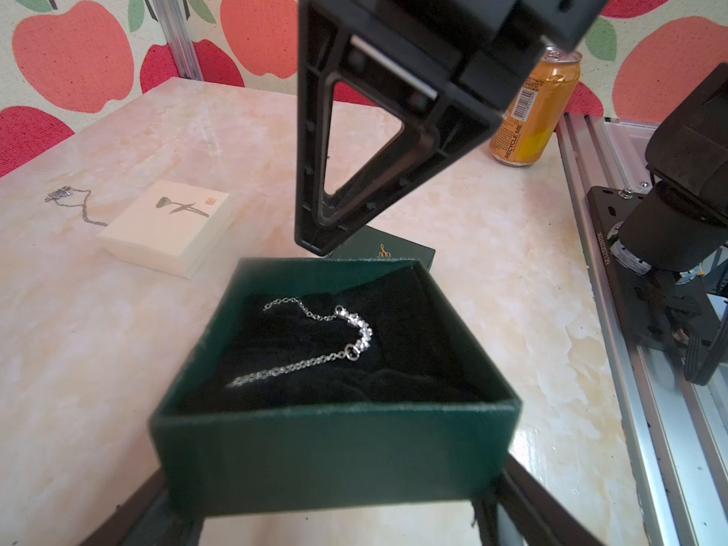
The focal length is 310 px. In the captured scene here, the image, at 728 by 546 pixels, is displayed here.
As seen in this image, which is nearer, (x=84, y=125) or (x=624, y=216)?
(x=624, y=216)

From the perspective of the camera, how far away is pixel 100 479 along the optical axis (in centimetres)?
18.4

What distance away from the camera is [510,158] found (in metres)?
0.41

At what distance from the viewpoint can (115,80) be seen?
508mm

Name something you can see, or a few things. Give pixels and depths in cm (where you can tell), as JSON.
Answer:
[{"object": "open jewelry box", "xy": [336, 453]}, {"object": "white box", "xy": [168, 227], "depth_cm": 27.4}, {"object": "necklace", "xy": [365, 333]}]

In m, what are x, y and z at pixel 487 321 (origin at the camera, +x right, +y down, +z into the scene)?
(0.105, 0.038, 0.272)

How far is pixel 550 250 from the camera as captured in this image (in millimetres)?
328

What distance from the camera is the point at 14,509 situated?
0.564 ft

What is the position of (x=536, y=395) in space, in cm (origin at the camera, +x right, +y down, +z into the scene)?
(12.5, 8.3, 23.5)

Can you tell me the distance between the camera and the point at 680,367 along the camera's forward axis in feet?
0.84

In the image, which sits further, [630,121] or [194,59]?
[194,59]

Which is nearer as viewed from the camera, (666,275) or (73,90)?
(666,275)

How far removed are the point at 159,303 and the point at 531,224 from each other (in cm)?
38.8

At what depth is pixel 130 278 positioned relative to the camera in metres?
0.28

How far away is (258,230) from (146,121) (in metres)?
0.33

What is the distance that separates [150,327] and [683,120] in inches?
17.36

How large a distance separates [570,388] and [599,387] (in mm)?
22

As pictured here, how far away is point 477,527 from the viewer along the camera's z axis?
8.3 cm
